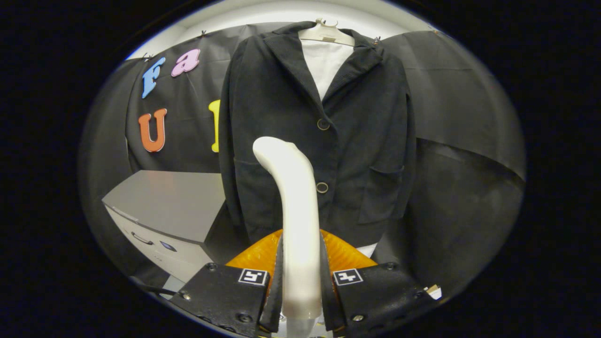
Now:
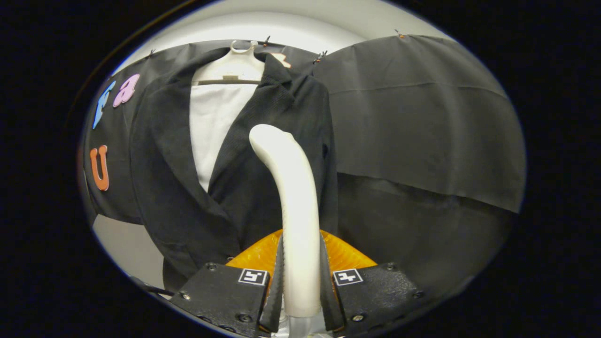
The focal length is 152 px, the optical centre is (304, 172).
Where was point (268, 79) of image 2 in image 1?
[361, 43]
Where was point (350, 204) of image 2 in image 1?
[417, 169]
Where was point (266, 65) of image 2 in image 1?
[354, 36]
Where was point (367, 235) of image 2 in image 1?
[431, 201]
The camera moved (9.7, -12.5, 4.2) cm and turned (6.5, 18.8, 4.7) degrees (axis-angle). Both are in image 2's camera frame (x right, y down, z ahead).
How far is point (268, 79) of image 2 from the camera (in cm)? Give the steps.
In image 1: (361, 43)
Lens distortion: too large to triangulate
Estimated depth ≈ 19.9 cm
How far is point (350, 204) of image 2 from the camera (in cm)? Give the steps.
In image 1: (417, 169)
Lens distortion: too large to triangulate
Estimated depth ≈ 55.2 cm
